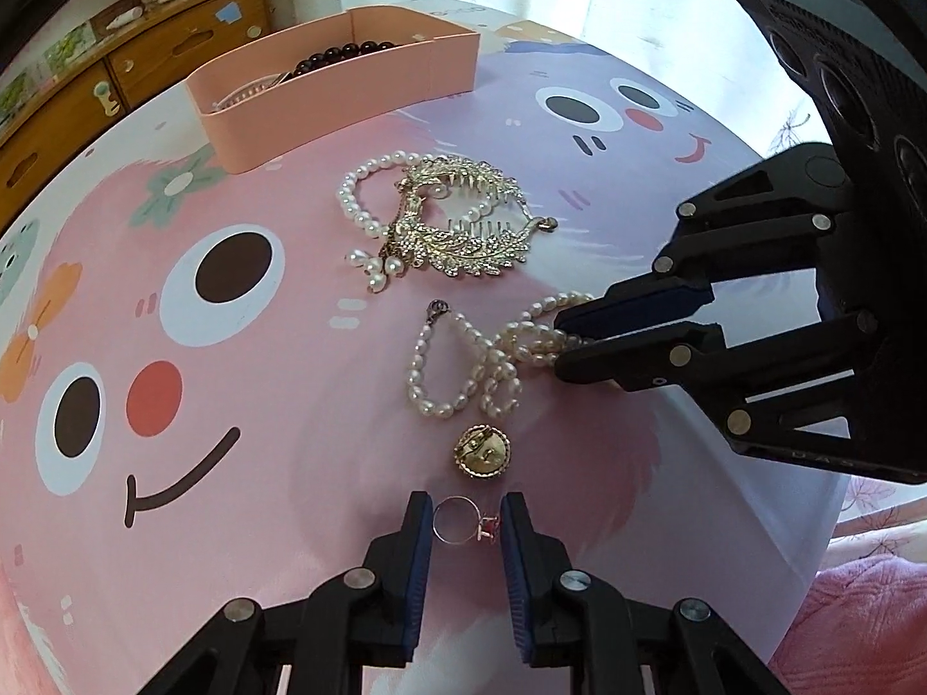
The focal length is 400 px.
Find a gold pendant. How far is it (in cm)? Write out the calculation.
Location: (481, 450)
Edges: (459, 439), (507, 465)
Size in the image = sqrt((507 - 459)^2 + (465 - 439)^2) = 55 px
True size: about 1.9 cm
Distance from the camera = focal length * true size / size in the image = 400 * 1.9 / 55 = 13.8 cm
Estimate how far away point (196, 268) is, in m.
0.154
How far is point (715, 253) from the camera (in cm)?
10.3
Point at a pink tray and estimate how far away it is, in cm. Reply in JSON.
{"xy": [260, 128], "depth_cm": 15.6}
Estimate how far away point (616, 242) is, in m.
0.175
